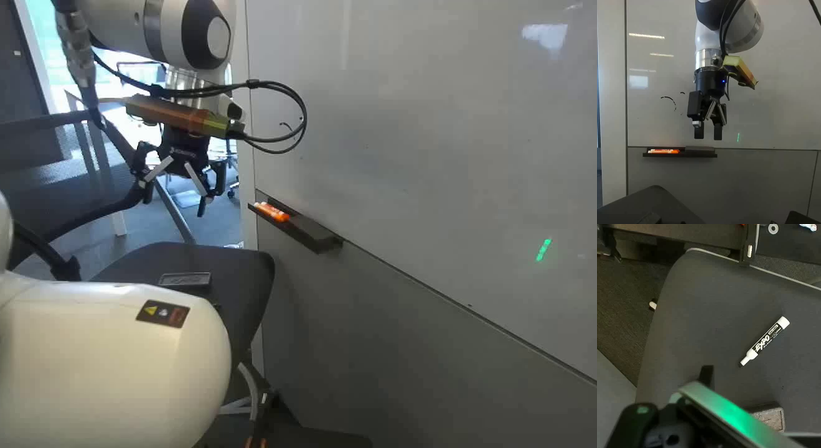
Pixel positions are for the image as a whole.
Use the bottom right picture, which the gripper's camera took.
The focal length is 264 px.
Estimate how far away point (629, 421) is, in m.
0.094
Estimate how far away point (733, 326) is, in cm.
46.6
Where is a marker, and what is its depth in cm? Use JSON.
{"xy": [765, 341], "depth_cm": 47.6}
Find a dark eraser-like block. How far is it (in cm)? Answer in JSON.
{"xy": [773, 419], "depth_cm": 49.0}
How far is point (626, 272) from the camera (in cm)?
107.1
